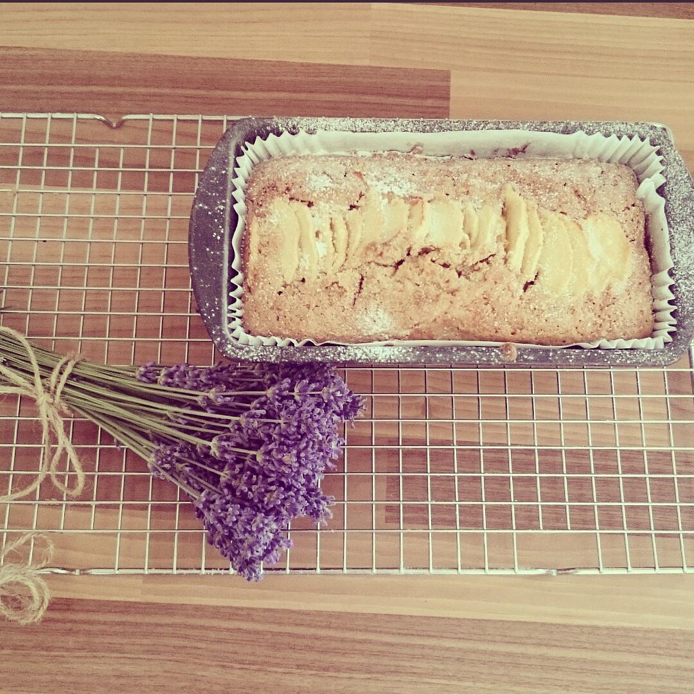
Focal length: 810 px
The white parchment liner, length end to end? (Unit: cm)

22.2

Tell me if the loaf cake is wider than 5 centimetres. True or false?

true

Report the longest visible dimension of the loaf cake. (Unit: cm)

20.3

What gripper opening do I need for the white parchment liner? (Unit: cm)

10.9

